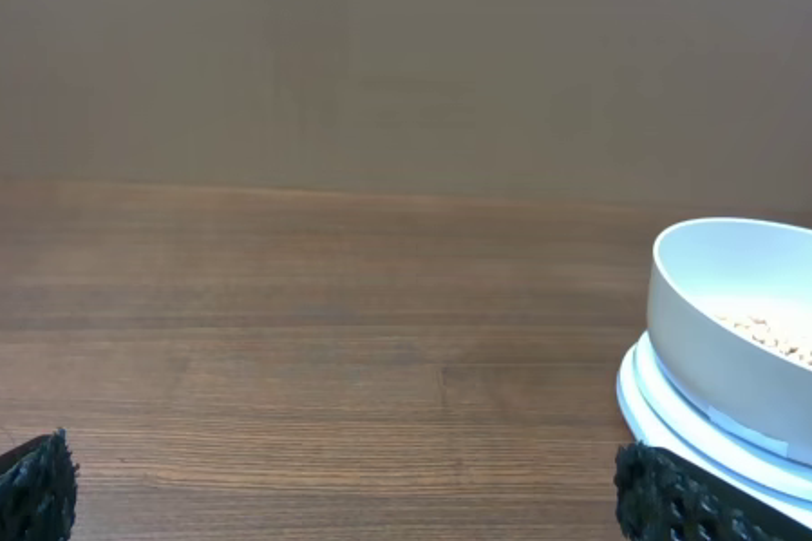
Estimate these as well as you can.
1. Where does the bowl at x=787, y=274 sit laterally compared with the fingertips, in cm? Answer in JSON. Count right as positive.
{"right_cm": 26.6}
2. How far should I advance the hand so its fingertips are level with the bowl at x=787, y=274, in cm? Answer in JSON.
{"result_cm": 25.3}
